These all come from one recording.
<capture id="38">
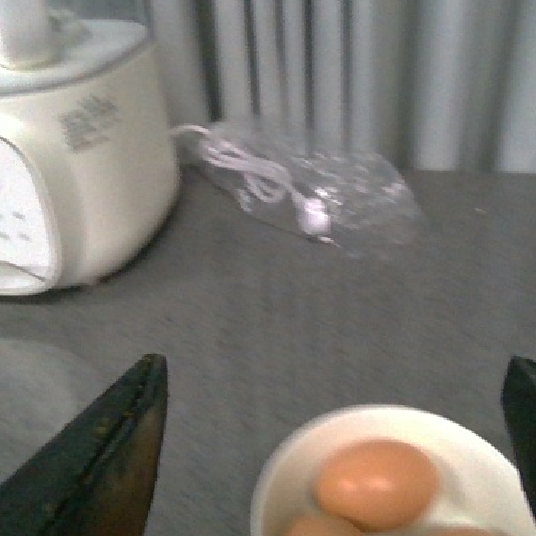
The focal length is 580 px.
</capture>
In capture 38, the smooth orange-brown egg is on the right.
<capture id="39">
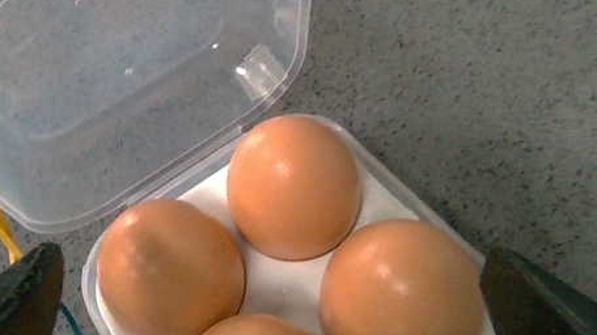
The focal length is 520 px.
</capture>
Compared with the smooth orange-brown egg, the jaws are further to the right in the image.
